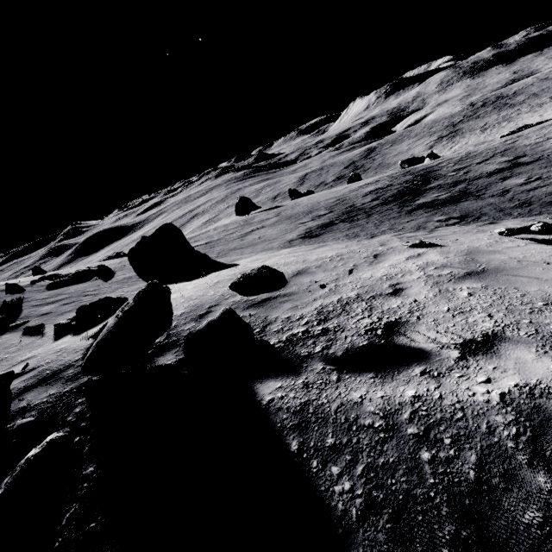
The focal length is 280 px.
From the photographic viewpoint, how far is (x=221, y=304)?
6730 millimetres

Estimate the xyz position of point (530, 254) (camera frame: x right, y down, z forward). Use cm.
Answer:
(524, -45, 569)

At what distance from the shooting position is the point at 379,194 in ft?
62.3

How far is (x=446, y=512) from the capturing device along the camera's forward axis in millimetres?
1947

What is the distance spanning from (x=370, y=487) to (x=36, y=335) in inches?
392

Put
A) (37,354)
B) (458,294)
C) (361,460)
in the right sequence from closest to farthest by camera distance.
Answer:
1. (361,460)
2. (458,294)
3. (37,354)

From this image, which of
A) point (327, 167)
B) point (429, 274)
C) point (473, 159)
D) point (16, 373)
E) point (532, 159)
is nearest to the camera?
point (429, 274)

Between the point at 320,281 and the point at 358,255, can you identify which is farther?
the point at 358,255

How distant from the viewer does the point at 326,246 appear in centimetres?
1128

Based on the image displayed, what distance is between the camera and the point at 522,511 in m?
1.84

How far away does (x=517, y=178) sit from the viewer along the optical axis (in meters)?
14.4

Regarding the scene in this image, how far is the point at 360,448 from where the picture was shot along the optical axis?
2436mm

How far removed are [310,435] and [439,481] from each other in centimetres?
107

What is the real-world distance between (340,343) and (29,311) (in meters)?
12.3

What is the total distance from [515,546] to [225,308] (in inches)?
160

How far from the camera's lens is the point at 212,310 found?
654 cm

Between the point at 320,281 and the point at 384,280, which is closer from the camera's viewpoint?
the point at 384,280

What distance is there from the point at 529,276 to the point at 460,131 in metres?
69.6

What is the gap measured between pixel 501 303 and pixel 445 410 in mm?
2298

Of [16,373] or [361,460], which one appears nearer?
[361,460]

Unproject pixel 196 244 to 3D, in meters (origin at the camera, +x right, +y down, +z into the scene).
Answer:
(-5.65, -2.23, 19.55)

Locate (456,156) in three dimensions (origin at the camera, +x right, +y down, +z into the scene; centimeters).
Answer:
(1518, -1004, 2319)

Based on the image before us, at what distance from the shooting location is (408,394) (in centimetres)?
266
